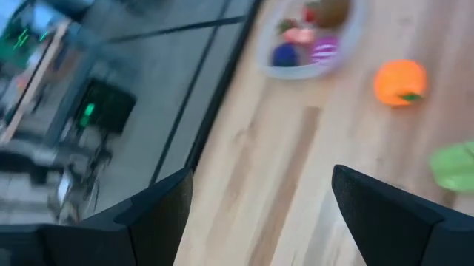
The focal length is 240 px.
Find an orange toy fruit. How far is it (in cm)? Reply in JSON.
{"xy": [401, 77], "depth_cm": 28.1}
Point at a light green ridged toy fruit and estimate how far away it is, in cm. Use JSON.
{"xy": [452, 161], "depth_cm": 23.9}
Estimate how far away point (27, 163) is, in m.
2.53
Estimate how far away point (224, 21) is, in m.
2.13
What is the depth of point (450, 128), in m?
0.27
